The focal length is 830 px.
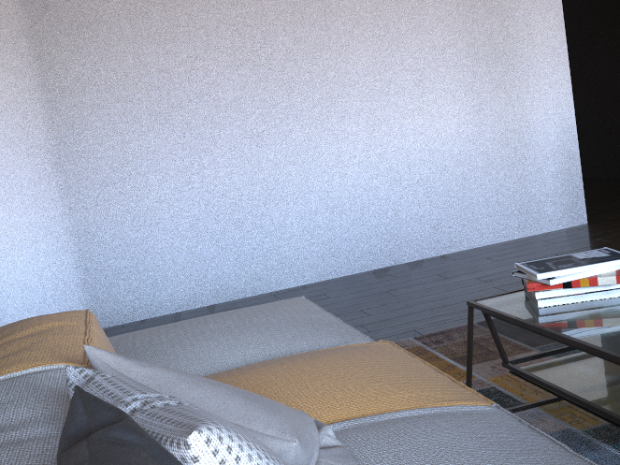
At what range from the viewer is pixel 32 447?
3.57 ft

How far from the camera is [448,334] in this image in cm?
361

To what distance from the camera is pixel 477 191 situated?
557 cm

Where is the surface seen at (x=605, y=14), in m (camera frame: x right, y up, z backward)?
(2.63, 1.94, -7.67)

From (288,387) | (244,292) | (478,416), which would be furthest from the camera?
(244,292)

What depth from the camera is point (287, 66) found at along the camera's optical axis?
5179 millimetres

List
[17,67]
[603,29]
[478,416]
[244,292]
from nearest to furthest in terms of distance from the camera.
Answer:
1. [478,416]
2. [17,67]
3. [244,292]
4. [603,29]

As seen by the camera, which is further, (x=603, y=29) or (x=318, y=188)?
(x=603, y=29)

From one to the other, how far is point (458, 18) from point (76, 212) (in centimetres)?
271

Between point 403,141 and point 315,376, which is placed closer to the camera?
point 315,376

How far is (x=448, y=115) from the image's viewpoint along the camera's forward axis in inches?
216

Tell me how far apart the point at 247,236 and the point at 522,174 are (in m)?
1.90

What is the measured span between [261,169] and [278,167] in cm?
11

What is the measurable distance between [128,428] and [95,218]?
428 centimetres

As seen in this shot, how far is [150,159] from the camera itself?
5009 millimetres

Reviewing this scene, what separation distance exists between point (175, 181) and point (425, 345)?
7.17 ft

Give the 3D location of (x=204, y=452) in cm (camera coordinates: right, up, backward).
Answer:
(-10, -22, -80)

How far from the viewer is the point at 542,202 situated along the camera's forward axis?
5705mm

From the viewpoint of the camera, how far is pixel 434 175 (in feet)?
18.0

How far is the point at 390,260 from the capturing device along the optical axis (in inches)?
215

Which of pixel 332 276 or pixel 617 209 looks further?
pixel 617 209

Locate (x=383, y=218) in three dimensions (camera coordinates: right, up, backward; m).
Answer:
(0.48, 0.09, -5.42)

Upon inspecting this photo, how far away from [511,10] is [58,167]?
10.0 ft
